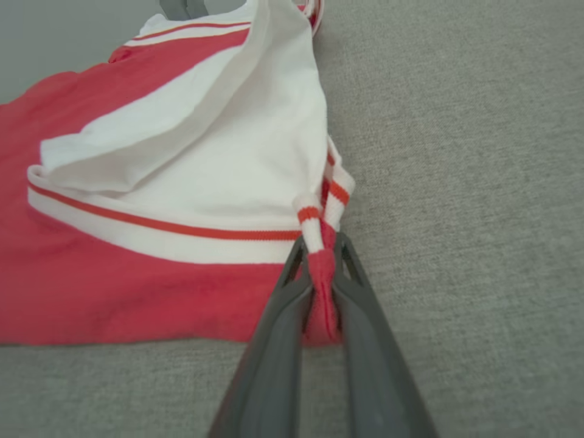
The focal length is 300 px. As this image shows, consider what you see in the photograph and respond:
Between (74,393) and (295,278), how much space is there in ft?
0.31

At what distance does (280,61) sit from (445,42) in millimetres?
97

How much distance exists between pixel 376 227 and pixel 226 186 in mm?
64

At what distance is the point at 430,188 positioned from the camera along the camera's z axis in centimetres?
11.3

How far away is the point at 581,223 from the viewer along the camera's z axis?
3.63 inches

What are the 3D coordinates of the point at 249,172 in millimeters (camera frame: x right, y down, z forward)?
(-18, -20, 129)

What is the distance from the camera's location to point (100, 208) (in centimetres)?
14.0

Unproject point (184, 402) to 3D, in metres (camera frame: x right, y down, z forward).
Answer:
(-0.035, 0.060, 0.099)

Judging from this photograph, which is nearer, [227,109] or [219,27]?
[227,109]

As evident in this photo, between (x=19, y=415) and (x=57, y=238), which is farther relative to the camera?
(x=57, y=238)

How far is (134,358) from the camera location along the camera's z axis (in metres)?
0.11

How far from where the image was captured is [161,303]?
11.5cm

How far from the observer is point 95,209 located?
141 mm

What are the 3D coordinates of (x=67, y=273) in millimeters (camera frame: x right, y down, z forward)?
(-95, 23, 132)

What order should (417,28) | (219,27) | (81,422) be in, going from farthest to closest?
(219,27), (417,28), (81,422)

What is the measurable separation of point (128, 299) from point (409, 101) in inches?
5.92

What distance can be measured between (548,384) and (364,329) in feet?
0.19

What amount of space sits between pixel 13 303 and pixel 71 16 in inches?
25.62

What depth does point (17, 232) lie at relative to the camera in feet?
0.51

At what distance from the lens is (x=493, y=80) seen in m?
0.14

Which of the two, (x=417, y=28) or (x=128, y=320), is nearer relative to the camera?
(x=128, y=320)

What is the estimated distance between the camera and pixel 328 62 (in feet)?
0.58

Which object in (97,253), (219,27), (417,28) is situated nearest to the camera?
(97,253)
